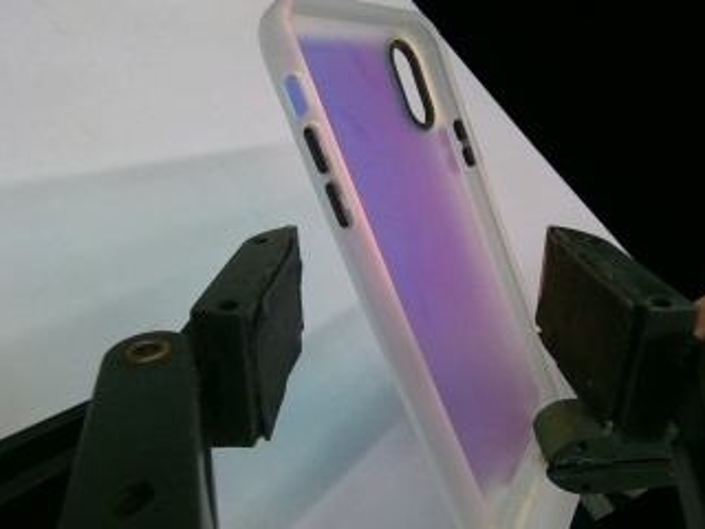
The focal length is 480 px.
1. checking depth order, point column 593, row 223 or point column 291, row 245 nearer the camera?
point column 291, row 245
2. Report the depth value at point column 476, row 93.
roughly 519 millimetres
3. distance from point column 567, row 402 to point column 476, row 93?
roughly 439 millimetres
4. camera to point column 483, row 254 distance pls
roughly 163 millimetres
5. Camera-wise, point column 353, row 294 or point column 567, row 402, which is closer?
point column 567, row 402
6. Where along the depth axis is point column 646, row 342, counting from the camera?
roughly 71 millimetres
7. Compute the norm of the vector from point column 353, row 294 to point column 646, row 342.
roughly 191 millimetres
